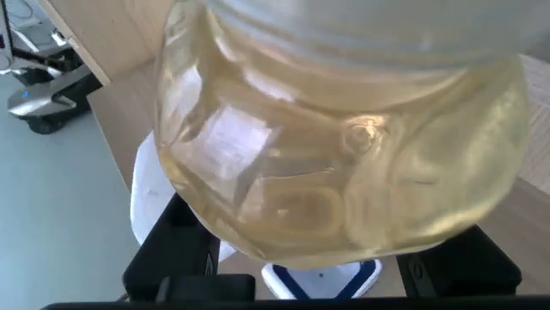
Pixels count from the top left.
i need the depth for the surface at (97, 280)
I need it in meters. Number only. 1.109
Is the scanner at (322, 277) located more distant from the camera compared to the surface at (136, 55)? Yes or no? no
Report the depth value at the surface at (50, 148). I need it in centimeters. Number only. 157.0
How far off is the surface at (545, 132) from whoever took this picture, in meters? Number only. 0.334
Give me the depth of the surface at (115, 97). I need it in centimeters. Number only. 65.7
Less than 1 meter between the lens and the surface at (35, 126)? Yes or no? no
